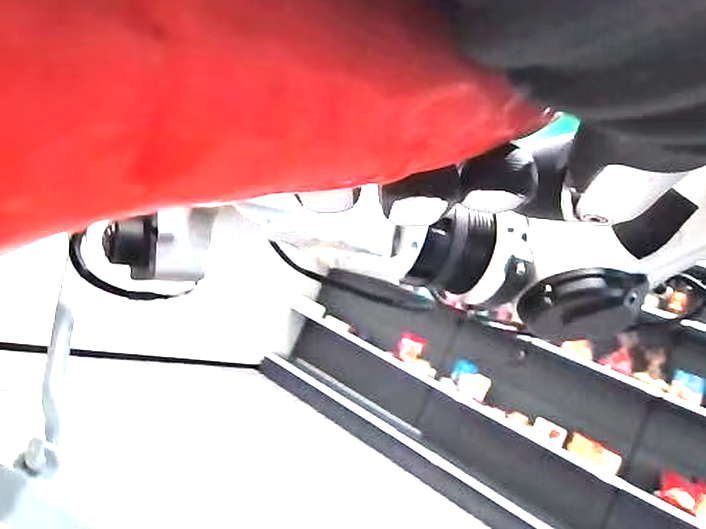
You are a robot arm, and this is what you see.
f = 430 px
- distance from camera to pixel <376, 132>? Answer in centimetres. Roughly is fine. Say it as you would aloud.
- seven centimetres
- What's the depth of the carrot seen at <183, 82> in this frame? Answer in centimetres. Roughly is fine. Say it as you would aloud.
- five centimetres
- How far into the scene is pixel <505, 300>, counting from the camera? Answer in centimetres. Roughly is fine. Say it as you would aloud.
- thirty centimetres
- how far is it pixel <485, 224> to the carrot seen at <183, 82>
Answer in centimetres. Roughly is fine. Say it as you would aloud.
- twenty-five centimetres
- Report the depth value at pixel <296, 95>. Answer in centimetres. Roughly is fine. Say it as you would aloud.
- six centimetres
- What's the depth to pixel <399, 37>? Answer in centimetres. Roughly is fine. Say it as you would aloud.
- six centimetres
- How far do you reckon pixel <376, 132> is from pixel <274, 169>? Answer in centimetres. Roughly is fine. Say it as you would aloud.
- two centimetres
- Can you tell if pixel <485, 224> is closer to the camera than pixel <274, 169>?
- no
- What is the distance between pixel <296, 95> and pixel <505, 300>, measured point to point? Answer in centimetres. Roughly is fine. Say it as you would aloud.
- twenty-seven centimetres
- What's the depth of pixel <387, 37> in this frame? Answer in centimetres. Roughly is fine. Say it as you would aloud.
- six centimetres
